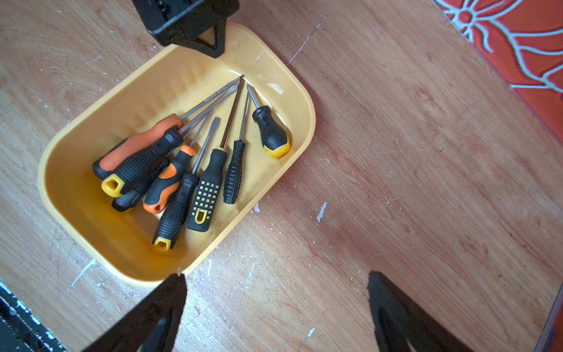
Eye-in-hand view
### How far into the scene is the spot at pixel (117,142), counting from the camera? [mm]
223

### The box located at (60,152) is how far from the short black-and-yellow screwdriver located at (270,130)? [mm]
209

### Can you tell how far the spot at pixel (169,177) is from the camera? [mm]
224

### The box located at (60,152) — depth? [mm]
184

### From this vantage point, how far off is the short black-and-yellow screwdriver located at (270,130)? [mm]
254

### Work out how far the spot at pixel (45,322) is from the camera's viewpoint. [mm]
206

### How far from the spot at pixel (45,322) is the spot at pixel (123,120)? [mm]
213

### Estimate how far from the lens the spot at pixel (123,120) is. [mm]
219

